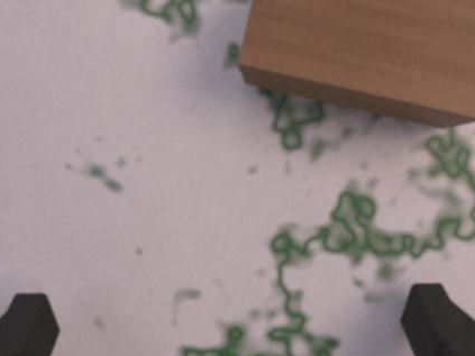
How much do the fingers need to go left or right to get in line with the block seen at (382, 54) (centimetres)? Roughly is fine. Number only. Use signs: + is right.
4
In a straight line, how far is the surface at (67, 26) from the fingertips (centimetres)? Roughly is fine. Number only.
10
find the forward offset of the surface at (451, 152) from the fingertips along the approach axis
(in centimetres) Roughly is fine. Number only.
3
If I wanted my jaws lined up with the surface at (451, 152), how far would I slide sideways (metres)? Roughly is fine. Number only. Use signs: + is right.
0.07
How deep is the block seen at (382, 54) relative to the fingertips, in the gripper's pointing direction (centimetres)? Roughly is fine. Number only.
2
